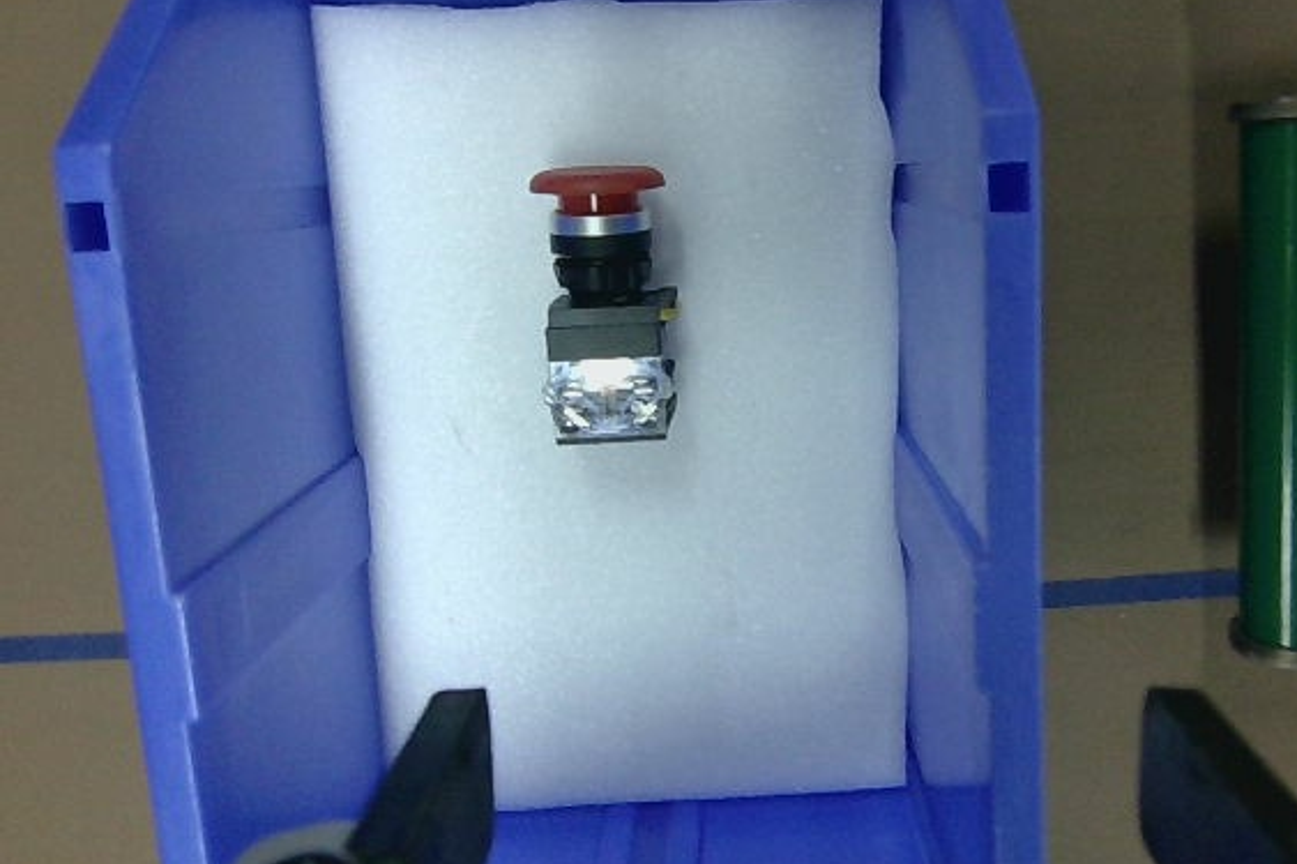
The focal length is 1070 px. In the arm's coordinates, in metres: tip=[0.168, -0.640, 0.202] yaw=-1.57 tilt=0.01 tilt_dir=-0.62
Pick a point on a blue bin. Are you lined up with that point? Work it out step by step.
Blue bin: pixel (192, 178)
Where the gripper would land: (782, 452)
Gap right in the picture ≈ -0.140 m
Gap up in the picture ≈ 0.086 m
Picture right, in the arm's axes = (cos(yaw), sin(yaw)) = (cos(-1.57), sin(-1.57)) = (0.001, -1.000)
Picture up, in the arm's axes = (-sin(yaw), cos(yaw)) = (1.000, 0.001)
Move = gap right × picture right + gap up × picture up = -0.140 × (0.001, -1.000) + 0.086 × (1.000, 0.001) = (0.086, 0.140) m
Target = tip + move = (0.168, -0.640) + (0.086, 0.140) = (0.254, -0.500) m
Distance to move = √(0.086² + 0.140²) = 0.164 m
Lined up (within 0.02 m)? 0.164 ≥ 0.02, so no
